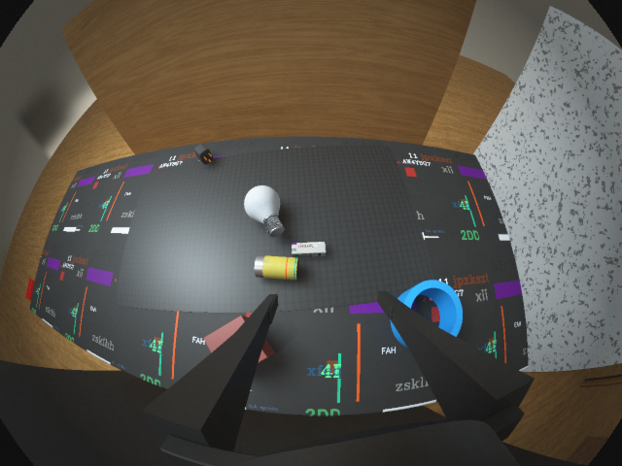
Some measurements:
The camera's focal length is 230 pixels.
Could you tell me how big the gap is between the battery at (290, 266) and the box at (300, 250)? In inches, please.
around 0.3 inches
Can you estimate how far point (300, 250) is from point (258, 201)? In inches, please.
around 3.9 inches
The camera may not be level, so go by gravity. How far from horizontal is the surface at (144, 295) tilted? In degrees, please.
around 0°
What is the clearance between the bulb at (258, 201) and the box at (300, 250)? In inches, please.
around 0.8 inches
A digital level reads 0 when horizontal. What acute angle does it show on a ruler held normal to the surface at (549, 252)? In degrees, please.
around 0°
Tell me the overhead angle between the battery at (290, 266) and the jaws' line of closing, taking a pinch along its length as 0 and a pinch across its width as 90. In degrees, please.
around 4°
